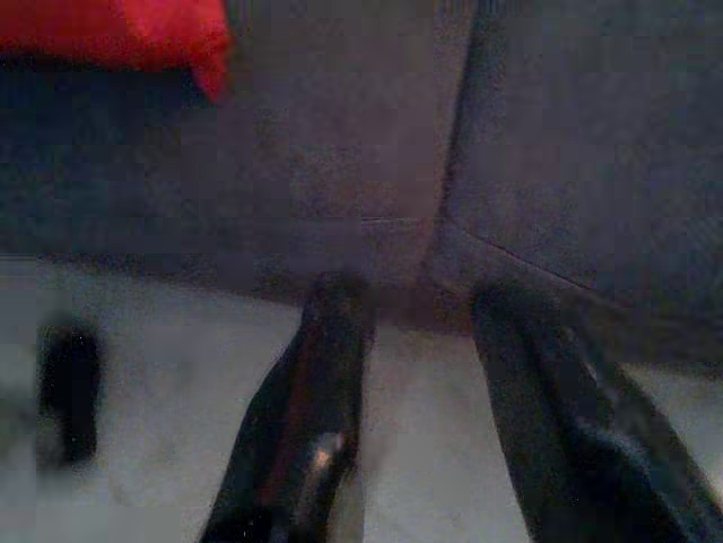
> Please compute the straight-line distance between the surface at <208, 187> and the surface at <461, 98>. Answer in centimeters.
16.2 centimeters.
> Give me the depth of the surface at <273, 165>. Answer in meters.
0.275 meters.
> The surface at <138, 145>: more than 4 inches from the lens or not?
Yes.
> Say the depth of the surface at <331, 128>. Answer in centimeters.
27.2 centimeters.
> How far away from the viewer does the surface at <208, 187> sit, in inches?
10.8 inches.
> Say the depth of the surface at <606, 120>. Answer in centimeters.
26.4 centimeters.
